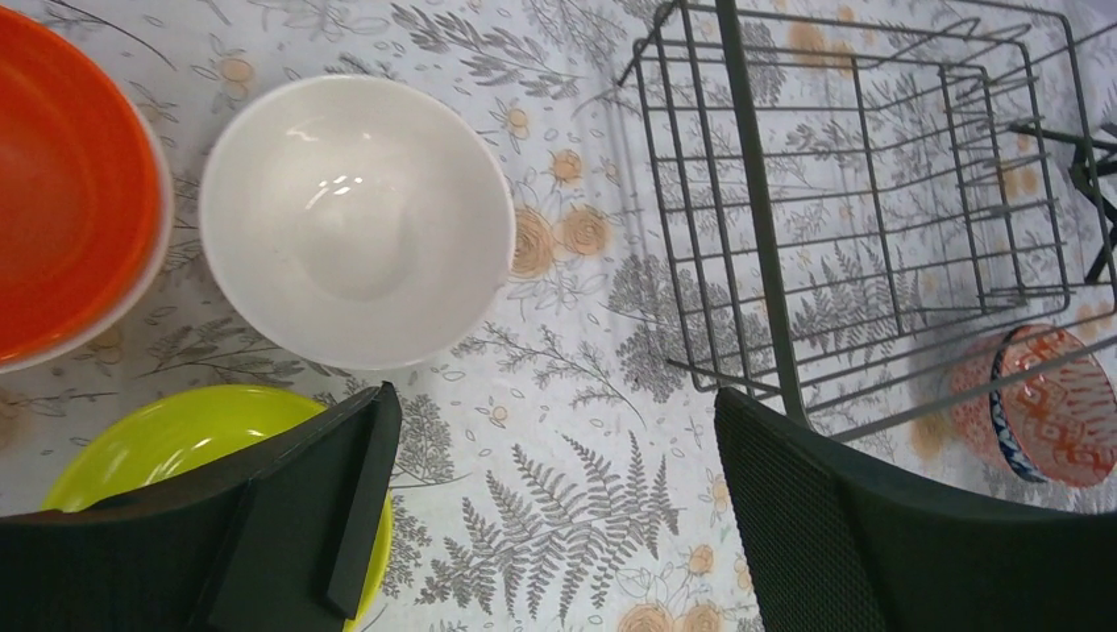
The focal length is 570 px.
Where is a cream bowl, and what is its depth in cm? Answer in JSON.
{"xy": [356, 216], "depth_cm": 27.3}
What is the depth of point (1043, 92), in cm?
57.2
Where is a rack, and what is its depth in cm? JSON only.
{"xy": [856, 198], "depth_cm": 43.6}
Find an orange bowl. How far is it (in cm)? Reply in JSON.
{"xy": [66, 184], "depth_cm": 20.0}
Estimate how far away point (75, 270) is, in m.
0.189
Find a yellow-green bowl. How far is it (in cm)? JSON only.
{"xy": [158, 441], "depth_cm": 21.1}
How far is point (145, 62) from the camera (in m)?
0.245
